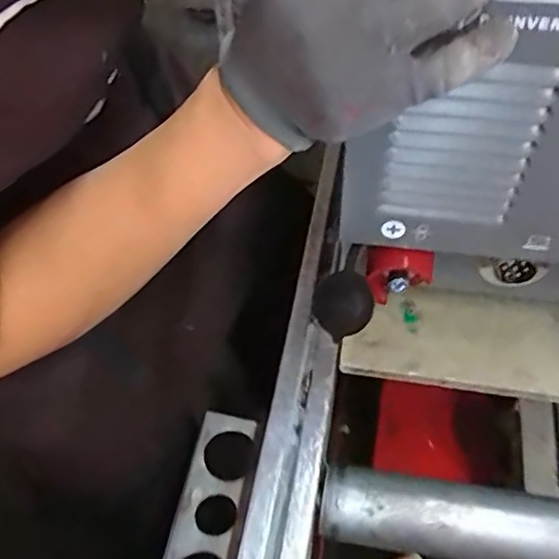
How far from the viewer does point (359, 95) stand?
240mm

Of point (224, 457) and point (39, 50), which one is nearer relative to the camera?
point (39, 50)

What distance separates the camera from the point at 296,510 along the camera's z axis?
1.147ft

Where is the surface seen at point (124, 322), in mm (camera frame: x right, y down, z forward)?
(-140, 40, 520)

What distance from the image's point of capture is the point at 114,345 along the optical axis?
1.668 ft

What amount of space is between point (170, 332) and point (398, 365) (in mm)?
230

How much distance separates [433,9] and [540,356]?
279 millimetres

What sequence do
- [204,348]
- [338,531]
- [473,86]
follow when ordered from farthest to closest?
[204,348] → [338,531] → [473,86]

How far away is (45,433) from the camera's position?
0.441 m

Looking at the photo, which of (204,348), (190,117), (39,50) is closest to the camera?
(39,50)

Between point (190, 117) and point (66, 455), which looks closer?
point (190, 117)

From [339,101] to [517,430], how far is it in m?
0.523

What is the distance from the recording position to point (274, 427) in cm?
38.3

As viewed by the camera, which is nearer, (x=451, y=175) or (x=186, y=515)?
(x=451, y=175)

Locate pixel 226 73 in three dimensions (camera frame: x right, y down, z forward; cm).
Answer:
(-2.5, -10.0, 28.8)

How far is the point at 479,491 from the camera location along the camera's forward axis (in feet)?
1.216

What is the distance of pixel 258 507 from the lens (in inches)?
13.83

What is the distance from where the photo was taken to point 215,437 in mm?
433

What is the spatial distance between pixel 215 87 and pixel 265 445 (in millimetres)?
222

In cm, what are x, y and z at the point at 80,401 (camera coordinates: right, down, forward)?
(-16.4, 10.1, 47.3)

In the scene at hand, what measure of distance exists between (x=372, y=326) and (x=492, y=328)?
0.089 m

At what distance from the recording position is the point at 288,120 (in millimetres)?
290

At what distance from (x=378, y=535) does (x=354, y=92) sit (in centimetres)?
26.9
